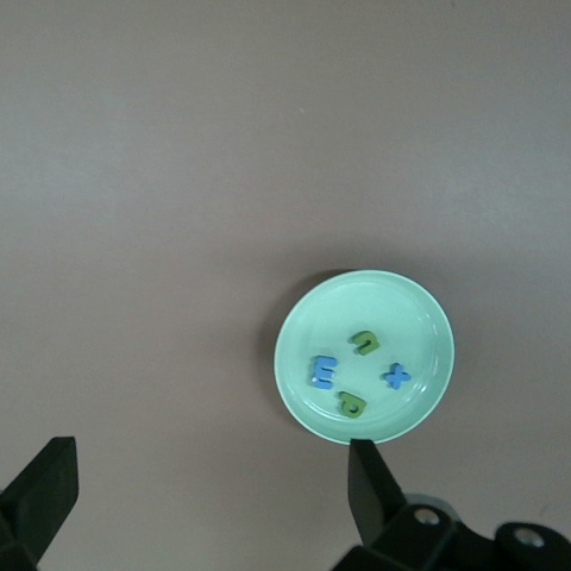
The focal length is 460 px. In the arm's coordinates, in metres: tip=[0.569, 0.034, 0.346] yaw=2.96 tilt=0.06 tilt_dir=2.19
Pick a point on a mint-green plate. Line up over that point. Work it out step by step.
Mint-green plate: pixel (384, 303)
Spot straight below the gripper: (220, 306)
Error right in the image ~ 0.185 m
Error up in the image ~ -0.001 m
Image right, in the arm's axes = (cos(yaw), sin(yaw)) = (cos(2.96), sin(2.96)) = (-0.984, 0.181)
Image up, in the arm's axes = (-sin(yaw), cos(yaw)) = (-0.181, -0.984)
Move = error right * image right + error up * image up = 0.185 * (-0.984, 0.181) + (-0.001) * (-0.181, -0.984) = (-0.182, 0.034) m
New position = tip + move = (0.569, 0.034) + (-0.182, 0.034) = (0.387, 0.068) m
Length of the move = sqrt((-0.182)**2 + 0.034**2) = 0.185 m
Already lined up (within 0.02 m)? 0.185 >= 0.02, so no
